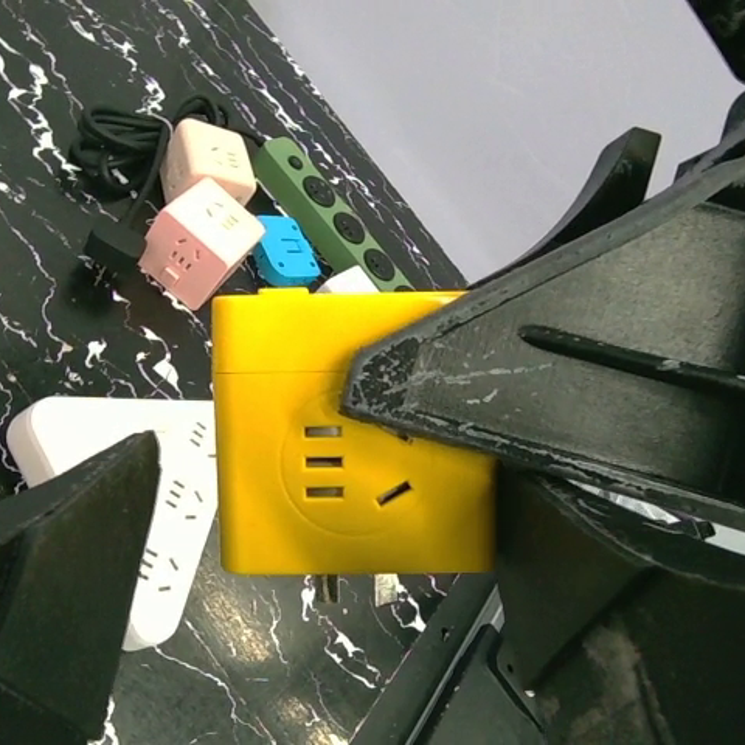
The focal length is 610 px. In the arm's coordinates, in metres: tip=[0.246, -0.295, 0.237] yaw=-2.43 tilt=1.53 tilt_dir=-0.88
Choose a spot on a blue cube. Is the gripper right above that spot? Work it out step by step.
Blue cube: pixel (286, 250)
Going straight down, the gripper lands at: (318, 456)
Gap right in the picture ~ 0.092 m, ignoring height (the point only appears left of the landing spot because of the viewpoint)
Gap up in the picture ~ 0.329 m
Picture right, in the arm's axes = (cos(yaw), sin(yaw)) = (cos(-2.43), sin(-2.43)) = (-0.757, -0.653)
Picture up, in the arm's axes = (-sin(yaw), cos(yaw)) = (0.653, -0.757)
Move = gap right * picture right + gap up * picture up = 0.092 * (-0.757, -0.653) + 0.329 * (0.653, -0.757) = (0.145, -0.309) m
Goal = tip + move = (0.246, -0.295) + (0.145, -0.309) = (0.391, -0.604) m
Distance to move = sqrt(0.145**2 + (-0.309)**2) = 0.341 m
Lined up (within 0.02 m)? 0.341 >= 0.02, so no
